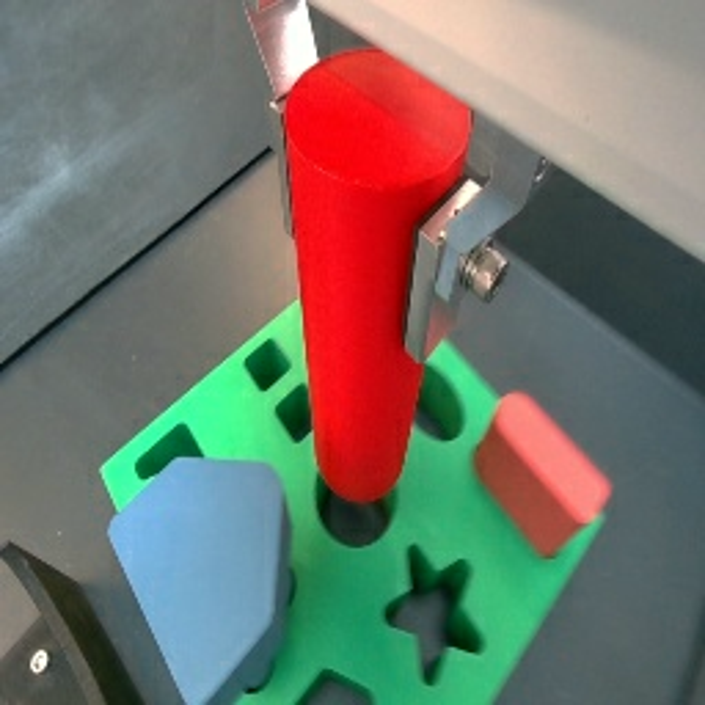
For the spot at (218, 417) versus the spot at (466, 585), the deeper object is the spot at (218, 417).
The image puts the spot at (637, 499) at a depth of thirty-two centimetres.
Judging by eye, the spot at (130, 543) is sixteen centimetres from the camera.
Of the spot at (364, 287) and the spot at (579, 45), the camera is farther from the spot at (364, 287).
Measured from the camera, the spot at (549, 618) is twenty-nine centimetres away.
